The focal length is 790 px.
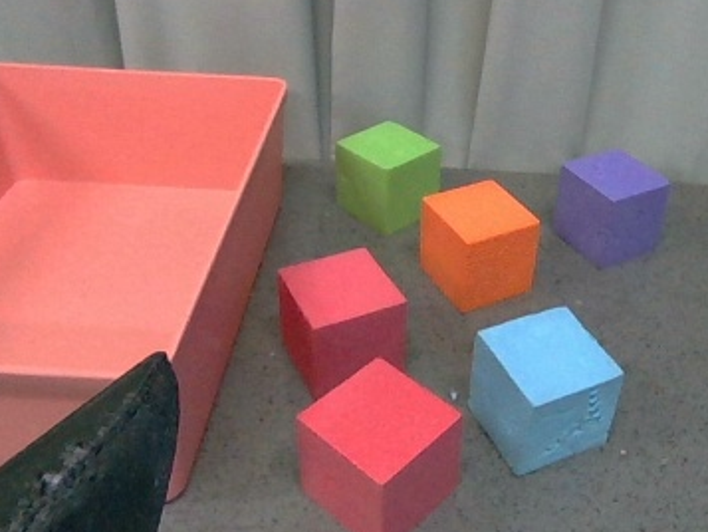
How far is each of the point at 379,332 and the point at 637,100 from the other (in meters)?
0.353

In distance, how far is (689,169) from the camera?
2.254 feet

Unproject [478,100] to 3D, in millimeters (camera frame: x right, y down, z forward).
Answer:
(108, -143, 672)

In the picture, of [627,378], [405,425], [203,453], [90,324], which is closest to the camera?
[405,425]

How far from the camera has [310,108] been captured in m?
0.708

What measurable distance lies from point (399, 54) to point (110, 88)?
23.3cm

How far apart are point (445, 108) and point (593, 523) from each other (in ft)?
1.329

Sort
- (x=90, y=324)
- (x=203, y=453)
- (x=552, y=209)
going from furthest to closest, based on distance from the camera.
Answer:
1. (x=552, y=209)
2. (x=90, y=324)
3. (x=203, y=453)

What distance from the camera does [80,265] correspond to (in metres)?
0.598

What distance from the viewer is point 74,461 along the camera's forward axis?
3.15 inches

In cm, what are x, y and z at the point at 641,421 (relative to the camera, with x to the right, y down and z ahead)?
(17.3, 9.4, 46.5)

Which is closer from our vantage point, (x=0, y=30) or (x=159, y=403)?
(x=159, y=403)

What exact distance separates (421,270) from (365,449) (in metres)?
0.234

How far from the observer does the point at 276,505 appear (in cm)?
42.1

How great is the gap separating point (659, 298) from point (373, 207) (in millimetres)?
228

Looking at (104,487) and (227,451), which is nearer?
(104,487)

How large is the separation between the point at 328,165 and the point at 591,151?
24.1cm

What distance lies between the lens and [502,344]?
0.433 meters

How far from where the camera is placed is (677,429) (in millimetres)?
459

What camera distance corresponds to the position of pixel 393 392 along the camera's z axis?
0.404 metres

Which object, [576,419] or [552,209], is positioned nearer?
[576,419]

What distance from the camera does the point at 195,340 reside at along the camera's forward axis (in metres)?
0.406

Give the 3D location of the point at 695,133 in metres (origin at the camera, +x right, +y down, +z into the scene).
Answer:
(0.297, -0.115, 0.661)
